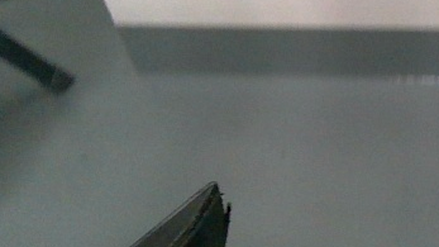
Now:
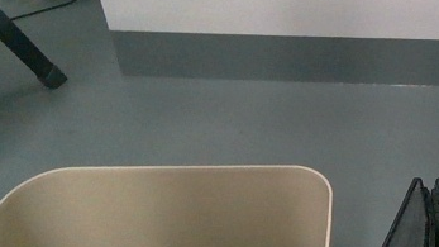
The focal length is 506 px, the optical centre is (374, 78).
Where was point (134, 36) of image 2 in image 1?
[145, 30]
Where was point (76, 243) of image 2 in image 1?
out of view
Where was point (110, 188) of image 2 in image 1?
out of view
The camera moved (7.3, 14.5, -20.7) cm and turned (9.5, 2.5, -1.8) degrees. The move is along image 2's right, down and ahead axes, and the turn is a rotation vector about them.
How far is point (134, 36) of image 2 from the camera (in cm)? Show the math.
In image 1: (145, 30)
Lens distortion: small
Without the rotation = (145, 30) rotated by (-9.5, -2.5, 1.8) degrees = (119, 106)
Parallax in y = 106 - 36 = 70 px
Pixels from centre = 106 - 78 = 28 px
Depth = (focal length · move down - pixels from centre · move ahead) / parallax = (506 · 14.5 - 28 · (-20.7)) / 70 = (7337 - (-579.6)) / 70 = 7916.6 / 70 = 113.1 cm
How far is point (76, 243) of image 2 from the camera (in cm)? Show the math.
In image 1: out of view, so can't triangulate
Depth by eye ≈ 60.5 cm
